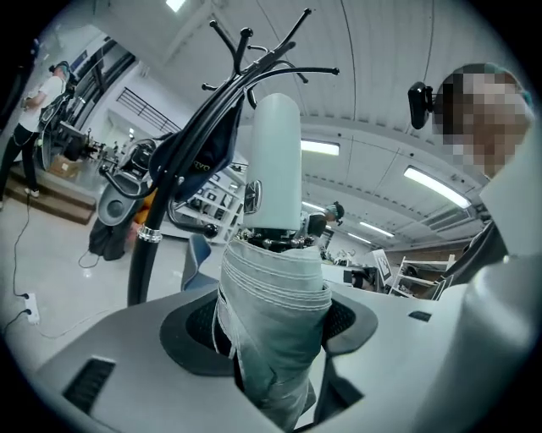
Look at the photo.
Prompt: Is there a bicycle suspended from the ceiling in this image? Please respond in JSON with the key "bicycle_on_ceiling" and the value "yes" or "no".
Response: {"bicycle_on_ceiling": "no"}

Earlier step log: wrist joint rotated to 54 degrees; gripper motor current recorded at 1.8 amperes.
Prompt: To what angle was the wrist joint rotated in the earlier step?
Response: The wrist joint was rotated to 54 degrees.

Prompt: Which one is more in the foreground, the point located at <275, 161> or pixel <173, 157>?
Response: the point located at <275, 161>

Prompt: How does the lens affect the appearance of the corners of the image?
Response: The corners of the image are darkened by a rounded black border typical of a wide-angle lens.

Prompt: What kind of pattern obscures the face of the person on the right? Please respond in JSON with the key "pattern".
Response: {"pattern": "pixelated mosaic of squares"}

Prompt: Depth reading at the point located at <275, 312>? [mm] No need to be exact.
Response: 61 mm

